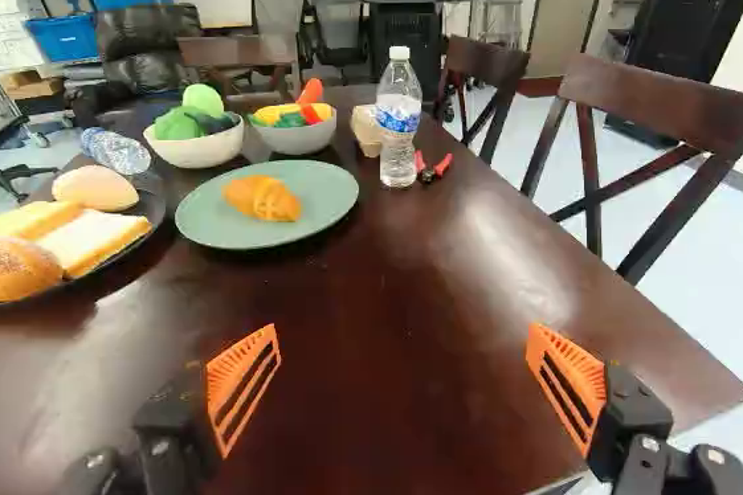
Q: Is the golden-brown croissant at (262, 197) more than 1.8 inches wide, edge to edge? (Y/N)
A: Y
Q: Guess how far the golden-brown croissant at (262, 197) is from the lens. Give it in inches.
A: approx. 16.8 inches
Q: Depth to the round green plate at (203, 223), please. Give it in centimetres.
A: approx. 43.4 centimetres
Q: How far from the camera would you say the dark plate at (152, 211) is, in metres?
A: approx. 0.461 metres
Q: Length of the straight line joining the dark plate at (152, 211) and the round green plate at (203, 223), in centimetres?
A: approx. 9.9 centimetres
